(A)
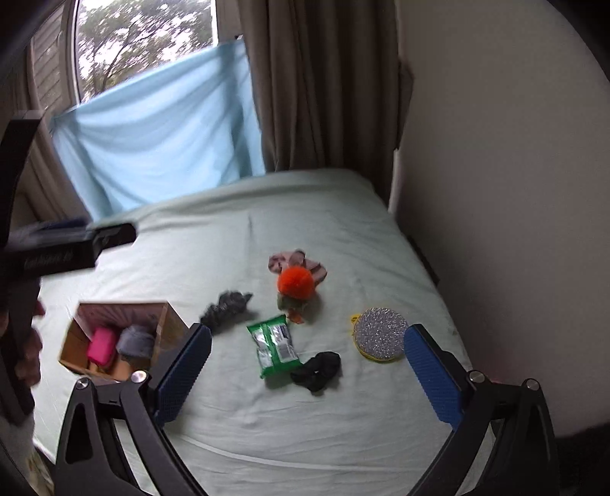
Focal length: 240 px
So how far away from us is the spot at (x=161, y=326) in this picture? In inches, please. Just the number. 13.2
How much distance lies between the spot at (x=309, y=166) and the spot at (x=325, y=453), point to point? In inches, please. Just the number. 34.9
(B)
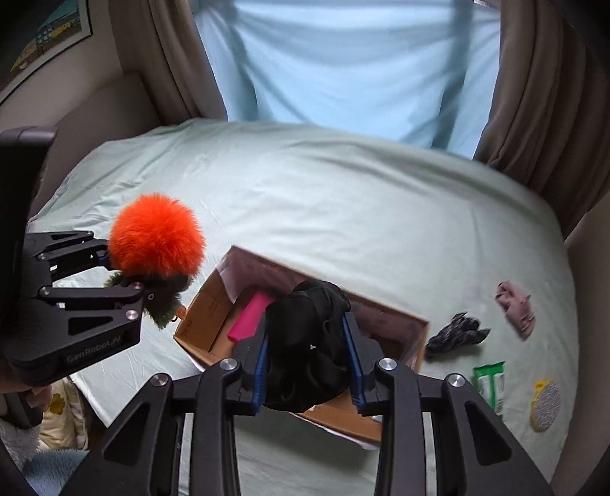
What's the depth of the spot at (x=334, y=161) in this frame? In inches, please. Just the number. 23.2
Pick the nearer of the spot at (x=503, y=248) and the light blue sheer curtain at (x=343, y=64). spot at (x=503, y=248)
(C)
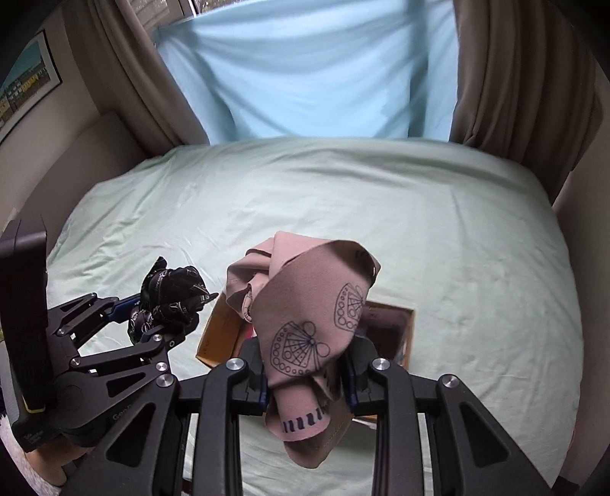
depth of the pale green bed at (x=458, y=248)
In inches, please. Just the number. 17.3
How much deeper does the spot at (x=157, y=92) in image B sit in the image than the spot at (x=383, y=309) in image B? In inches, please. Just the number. 18.6
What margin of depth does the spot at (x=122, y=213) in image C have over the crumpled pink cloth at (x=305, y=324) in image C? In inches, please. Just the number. 24.5
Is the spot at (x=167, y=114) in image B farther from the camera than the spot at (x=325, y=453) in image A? Yes.
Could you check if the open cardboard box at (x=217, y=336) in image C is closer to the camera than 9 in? No.
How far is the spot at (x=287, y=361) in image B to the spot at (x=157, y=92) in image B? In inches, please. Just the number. 52.0
